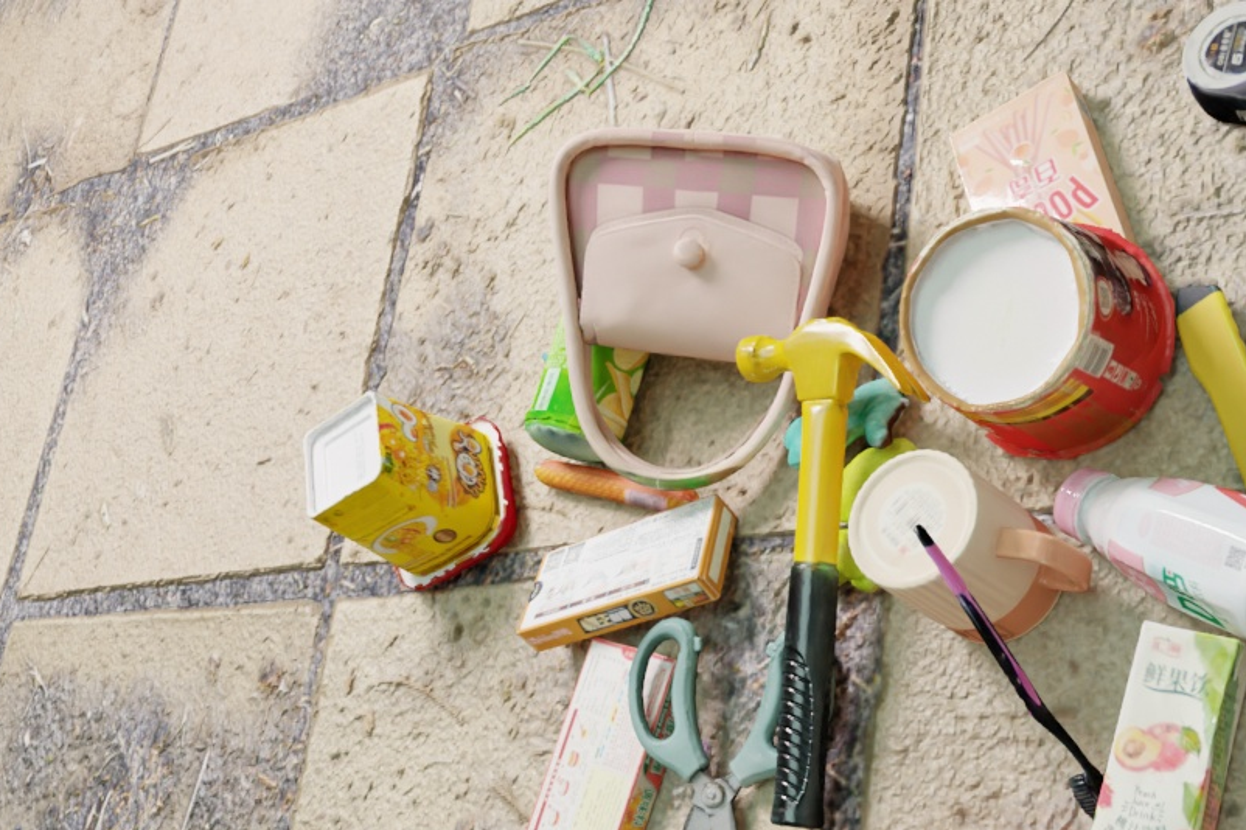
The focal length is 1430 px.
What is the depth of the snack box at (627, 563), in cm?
94.9
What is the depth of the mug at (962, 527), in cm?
77.4
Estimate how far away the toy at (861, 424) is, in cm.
88.8
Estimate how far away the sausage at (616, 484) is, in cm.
100.0
